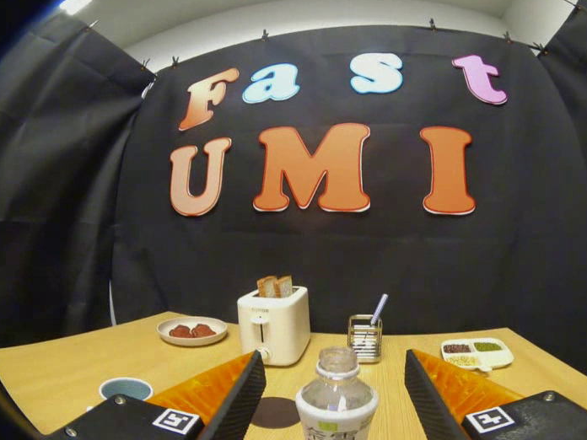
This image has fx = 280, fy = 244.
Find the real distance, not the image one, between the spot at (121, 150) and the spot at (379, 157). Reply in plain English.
About 1.042 m apart.
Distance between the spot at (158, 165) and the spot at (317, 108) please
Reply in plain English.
Just about 0.614 m.
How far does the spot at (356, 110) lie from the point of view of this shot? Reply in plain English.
The depth is 0.718 m.
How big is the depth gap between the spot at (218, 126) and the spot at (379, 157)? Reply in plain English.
Close to 0.179 m.
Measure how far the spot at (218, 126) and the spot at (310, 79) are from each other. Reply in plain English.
I get 0.347 m.
